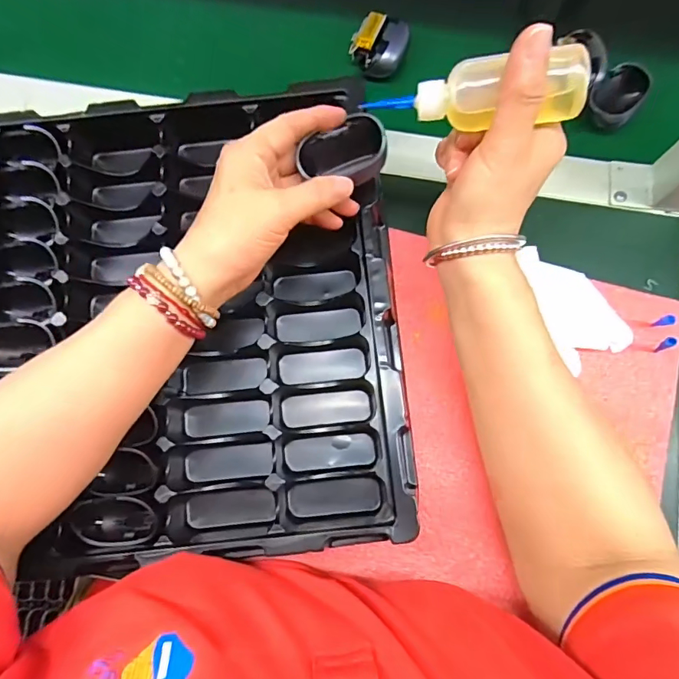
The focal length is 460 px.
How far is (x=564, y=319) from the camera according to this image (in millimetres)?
340

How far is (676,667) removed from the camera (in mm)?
190

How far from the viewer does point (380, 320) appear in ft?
1.019

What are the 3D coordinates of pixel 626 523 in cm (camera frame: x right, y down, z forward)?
(15.4, 9.9, 24.9)

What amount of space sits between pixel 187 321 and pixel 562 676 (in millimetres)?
258

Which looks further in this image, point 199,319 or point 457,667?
point 199,319

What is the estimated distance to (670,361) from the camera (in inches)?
13.12

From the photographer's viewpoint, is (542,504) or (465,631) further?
(542,504)

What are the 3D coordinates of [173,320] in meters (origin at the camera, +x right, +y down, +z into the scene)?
(-0.097, -0.011, 0.270)

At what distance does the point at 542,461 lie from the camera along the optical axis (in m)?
0.271

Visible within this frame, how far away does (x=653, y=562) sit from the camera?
24.3 cm

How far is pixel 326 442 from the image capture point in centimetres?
33.5

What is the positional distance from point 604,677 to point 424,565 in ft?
0.428

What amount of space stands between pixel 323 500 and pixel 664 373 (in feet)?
0.856

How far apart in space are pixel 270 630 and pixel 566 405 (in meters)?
0.192

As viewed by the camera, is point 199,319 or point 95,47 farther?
point 95,47

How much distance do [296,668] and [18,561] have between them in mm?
191

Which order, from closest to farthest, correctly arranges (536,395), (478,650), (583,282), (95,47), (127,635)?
1. (127,635)
2. (478,650)
3. (536,395)
4. (583,282)
5. (95,47)

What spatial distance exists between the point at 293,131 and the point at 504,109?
0.126 meters

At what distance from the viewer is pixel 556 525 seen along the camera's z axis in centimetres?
26.8

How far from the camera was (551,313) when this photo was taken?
0.343m

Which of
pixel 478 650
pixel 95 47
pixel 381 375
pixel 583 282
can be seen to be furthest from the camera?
pixel 95 47

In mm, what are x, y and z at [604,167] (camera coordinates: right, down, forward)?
(213, -139, 373)
